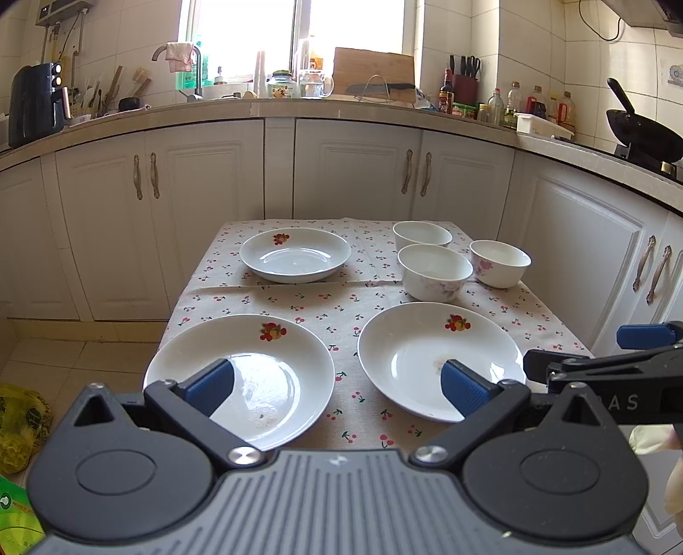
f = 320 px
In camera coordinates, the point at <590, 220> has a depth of 0.65 metres.
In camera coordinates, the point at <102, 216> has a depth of 0.82 metres.
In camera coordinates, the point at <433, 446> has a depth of 0.06 metres.
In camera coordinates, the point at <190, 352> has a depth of 0.31 metres.
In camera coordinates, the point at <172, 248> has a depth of 0.93 metres.
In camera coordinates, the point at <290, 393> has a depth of 0.29 metres.
